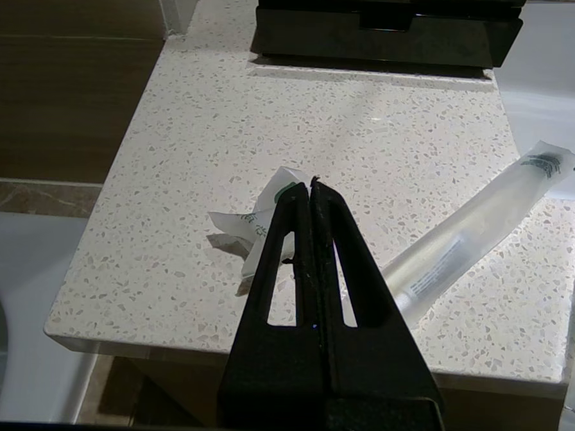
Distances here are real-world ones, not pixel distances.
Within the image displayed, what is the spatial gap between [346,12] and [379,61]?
0.229 ft

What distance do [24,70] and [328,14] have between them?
1.111 ft

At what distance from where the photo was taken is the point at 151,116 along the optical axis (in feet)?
1.16

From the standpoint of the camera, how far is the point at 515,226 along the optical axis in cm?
27.8

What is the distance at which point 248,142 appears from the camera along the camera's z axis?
334 millimetres

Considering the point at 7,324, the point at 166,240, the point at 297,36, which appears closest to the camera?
the point at 166,240

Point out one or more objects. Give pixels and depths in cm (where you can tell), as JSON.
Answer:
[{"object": "packet", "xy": [255, 215]}, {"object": "sachets", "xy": [473, 235], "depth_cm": 26.9}]

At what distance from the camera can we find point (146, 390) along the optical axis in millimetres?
471

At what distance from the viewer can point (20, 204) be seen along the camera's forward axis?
1.957 ft

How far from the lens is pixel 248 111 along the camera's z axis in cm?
35.4

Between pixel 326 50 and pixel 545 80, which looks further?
pixel 545 80

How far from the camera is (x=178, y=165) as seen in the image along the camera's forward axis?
1.054 ft

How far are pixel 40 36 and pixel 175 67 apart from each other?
0.477ft

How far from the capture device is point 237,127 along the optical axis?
13.54 inches

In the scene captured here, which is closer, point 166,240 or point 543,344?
point 543,344

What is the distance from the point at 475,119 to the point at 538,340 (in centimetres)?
18.3

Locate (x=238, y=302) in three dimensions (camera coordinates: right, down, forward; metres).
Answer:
(-0.031, 0.055, 0.262)

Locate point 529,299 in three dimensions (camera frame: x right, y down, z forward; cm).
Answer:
(14.9, 5.2, 25.9)
